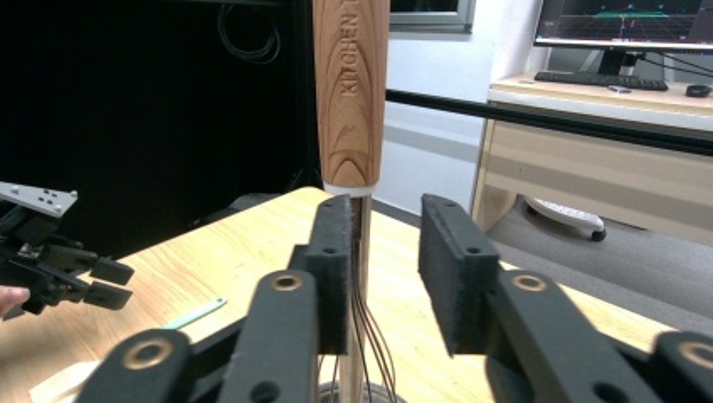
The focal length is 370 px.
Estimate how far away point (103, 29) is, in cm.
116.3
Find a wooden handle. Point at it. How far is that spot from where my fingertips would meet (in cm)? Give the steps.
Where the fingertips would meet: at (384, 222), depth ≈ 11.2 cm
Wooden handle: at (350, 20), depth ≈ 11.3 cm
Forward = object depth − fingertip depth = 11.3 − 11.2 = 0.1 cm
Right of the fingertips ≈ -1.0 cm
Down from the fingertips ≈ -6.2 cm
Straight-line distance = √(forward² + right² + down²) = √(0.1² + (-1.0)² + (-6.2)²) = 6.3 cm
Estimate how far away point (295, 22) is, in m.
1.484
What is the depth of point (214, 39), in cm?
145.1
